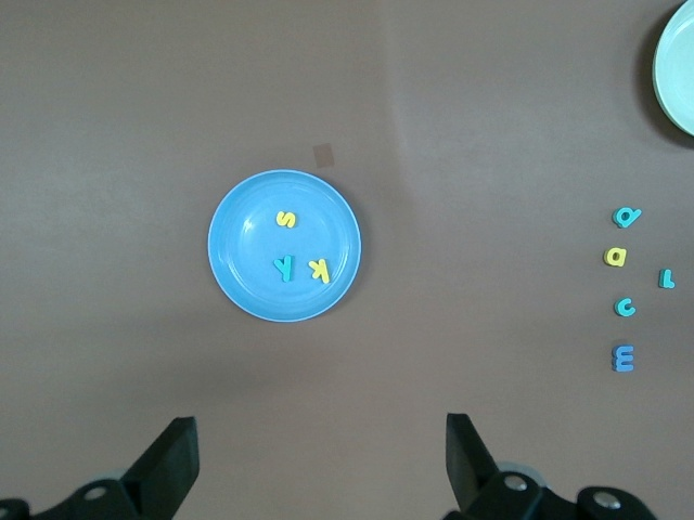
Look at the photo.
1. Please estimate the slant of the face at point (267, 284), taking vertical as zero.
88 deg
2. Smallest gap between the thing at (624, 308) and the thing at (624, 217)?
9.6 cm
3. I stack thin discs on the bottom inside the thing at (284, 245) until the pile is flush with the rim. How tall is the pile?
1.7 cm
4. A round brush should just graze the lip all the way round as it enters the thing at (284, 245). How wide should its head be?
18.8 cm
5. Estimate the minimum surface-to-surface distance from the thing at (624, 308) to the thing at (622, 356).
3.9 cm
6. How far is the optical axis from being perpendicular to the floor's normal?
85 deg
